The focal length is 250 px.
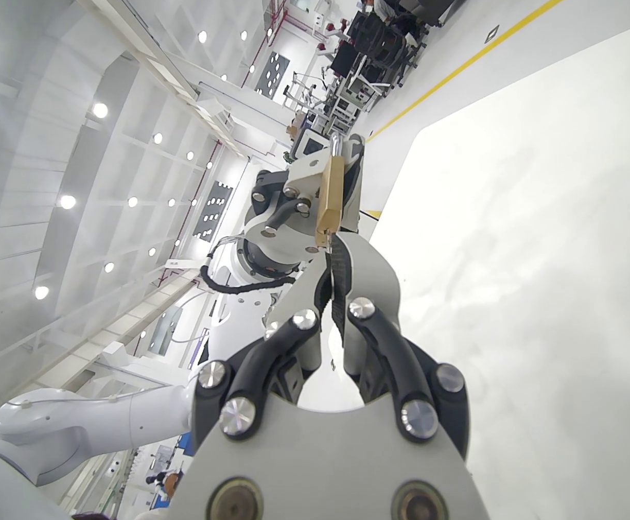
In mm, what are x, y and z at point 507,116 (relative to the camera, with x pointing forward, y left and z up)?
(326, -280, 208)

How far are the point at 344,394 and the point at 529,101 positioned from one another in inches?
21.57

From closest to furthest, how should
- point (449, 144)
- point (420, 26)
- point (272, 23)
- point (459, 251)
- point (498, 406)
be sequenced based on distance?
point (498, 406), point (459, 251), point (449, 144), point (420, 26), point (272, 23)

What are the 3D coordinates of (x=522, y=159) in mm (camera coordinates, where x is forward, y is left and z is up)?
(279, -255, 123)

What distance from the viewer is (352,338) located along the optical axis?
88mm

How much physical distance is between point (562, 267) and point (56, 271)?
5.459m

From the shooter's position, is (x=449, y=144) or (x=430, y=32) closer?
(x=449, y=144)

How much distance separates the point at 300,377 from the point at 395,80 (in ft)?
16.070

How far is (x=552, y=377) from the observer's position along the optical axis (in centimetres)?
17.9

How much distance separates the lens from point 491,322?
0.247m

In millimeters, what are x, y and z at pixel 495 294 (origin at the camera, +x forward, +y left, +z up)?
(254, -193, -36)

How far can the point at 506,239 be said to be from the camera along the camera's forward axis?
0.866 feet

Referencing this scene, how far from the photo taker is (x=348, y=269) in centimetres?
10.2

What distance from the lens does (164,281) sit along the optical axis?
6468mm

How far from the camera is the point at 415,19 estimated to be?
3.017 m

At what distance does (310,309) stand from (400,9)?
4.590 m

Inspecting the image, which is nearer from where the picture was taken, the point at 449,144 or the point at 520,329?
the point at 520,329

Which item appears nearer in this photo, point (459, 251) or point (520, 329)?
point (520, 329)

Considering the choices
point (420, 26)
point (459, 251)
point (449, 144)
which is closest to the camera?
point (459, 251)

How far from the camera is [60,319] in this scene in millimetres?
4035

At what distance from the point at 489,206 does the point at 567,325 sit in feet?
0.573

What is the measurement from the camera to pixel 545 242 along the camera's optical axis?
0.222 meters

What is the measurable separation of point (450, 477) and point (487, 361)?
24.0 centimetres
